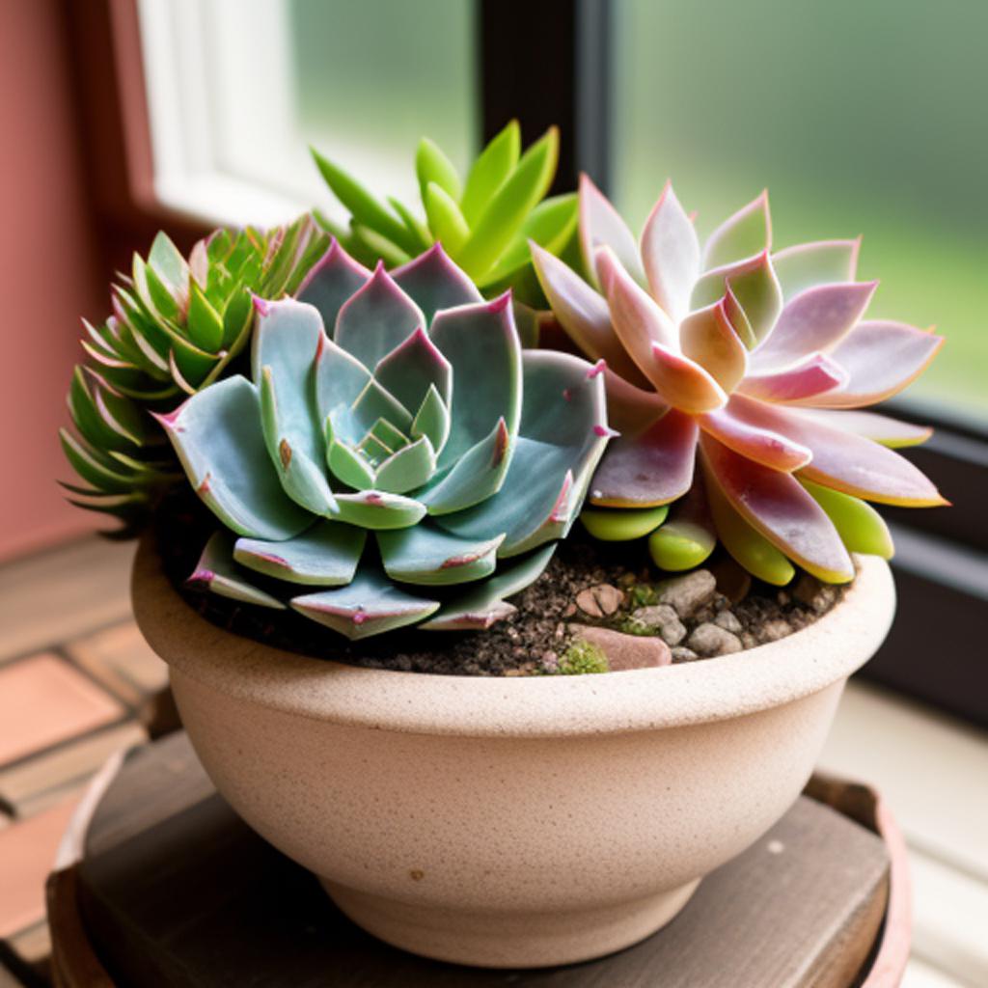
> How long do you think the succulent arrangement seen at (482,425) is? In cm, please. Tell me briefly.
About 22.7 cm.
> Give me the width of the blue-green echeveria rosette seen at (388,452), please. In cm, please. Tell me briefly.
Close to 10.4 cm.
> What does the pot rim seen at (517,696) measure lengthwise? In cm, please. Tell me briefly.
Best guess, 17.8 cm.
